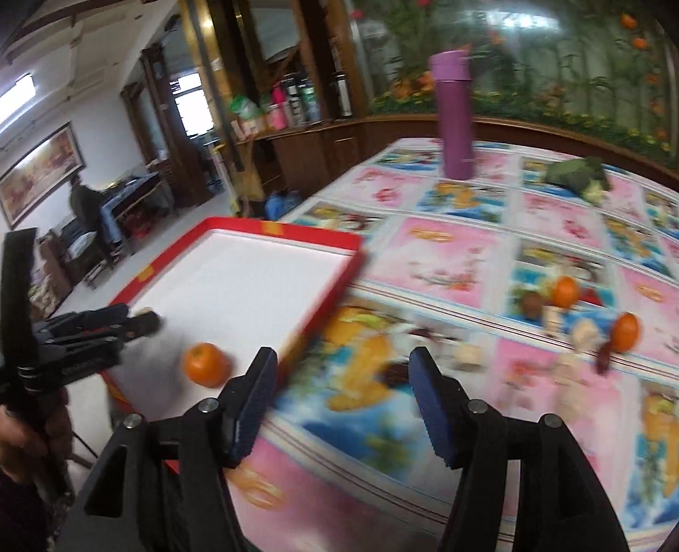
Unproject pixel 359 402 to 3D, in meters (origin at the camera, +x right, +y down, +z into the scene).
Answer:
(0.014, 0.086, 0.172)

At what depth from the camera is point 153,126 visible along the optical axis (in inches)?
122.95

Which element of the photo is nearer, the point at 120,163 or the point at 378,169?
the point at 378,169

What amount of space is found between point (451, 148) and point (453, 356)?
357 mm

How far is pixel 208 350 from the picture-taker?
0.614ft

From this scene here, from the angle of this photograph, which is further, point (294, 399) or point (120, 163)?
point (120, 163)

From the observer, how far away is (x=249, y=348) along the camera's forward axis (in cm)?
22.0

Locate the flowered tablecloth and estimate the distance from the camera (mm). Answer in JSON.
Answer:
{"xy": [451, 258], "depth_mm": 267}

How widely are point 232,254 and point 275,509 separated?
0.968 ft

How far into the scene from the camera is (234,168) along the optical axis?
2066 millimetres

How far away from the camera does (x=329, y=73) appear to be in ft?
4.321

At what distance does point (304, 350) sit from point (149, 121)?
192.56 inches

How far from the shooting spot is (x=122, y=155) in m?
3.279

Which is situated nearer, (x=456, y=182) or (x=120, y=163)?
(x=456, y=182)

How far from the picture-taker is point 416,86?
3.606ft

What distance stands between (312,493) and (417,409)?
0.087 meters

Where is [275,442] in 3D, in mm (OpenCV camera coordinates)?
(-44, 112, 158)

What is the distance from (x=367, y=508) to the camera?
11.3 cm
